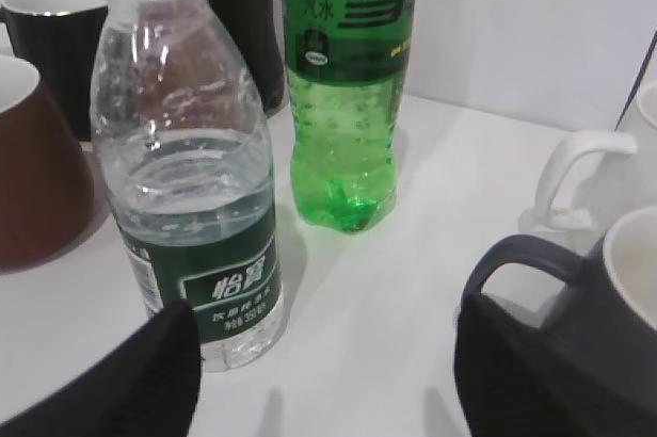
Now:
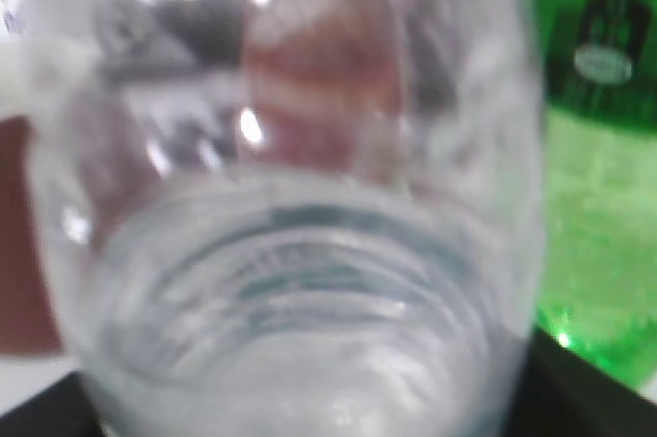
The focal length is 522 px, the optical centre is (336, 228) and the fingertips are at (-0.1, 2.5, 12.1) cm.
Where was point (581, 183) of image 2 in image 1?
[324, 110]
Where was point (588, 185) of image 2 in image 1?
[326, 111]
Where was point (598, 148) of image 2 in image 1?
[325, 93]
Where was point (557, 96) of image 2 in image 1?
[304, 72]
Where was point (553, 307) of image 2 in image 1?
[330, 180]
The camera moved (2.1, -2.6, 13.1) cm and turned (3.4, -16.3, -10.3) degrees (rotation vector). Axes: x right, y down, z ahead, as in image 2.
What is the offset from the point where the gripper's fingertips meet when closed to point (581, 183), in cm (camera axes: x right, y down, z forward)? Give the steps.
In image 1: (324, 110)
Lens distortion: small
Without the rotation = (324, 110) rotated by (-3.4, 16.3, 10.3) degrees = (494, 152)
Disparity in x = 494 - 581 = -87 px
Pixels from centre = 494 - 336 = 158 px
Depth = (focal length × move right - pixels from centre × move ahead) / disparity = (522 × 2.1 - 158 × 13.1) / (-87) = (1096.2 - 2069.8) / (-87) = -973.6 / (-87) = 11.2 cm
Right of the camera = (x - centre x) × depth / focal length = (581 - 336) × 11.2 / 522 = 5.3 cm
Down from the camera = (y - centre y) × depth / focal length = (183 - 228) × 11.2 / 522 = -1.0 cm
Offset = (right, down, depth) - fingertips = (5.3, -1.0, 11.2) - (-0.1, 2.5, 12.1) = (5.4, -3.5, -0.9) cm
Between the fingers? no
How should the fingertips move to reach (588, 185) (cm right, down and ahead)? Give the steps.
In image 1: (326, 111)
Lens distortion: small
Without the rotation = (326, 111) rotated by (-3.4, 16.3, 10.3) degrees = (496, 153)
Disparity in x = 496 - 588 = -92 px
Pixels from centre = 496 - 336 = 160 px
Depth = (focal length × move right - pixels from centre × move ahead) / disparity = (522 × 2.1 - 160 × 13.1) / (-92) = (1096.2 - 2096) / (-92) = -999.8 / (-92) = 10.9 cm
Right of the camera = (x - centre x) × depth / focal length = (588 - 336) × 10.9 / 522 = 5.3 cm
Down from the camera = (y - centre y) × depth / focal length = (185 - 228) × 10.9 / 522 = -0.9 cm
Offset = (right, down, depth) - fingertips = (5.3, -0.9, 10.9) - (-0.1, 2.5, 12.1) = (5.4, -3.4, -1.2) cm
Between the fingers? no
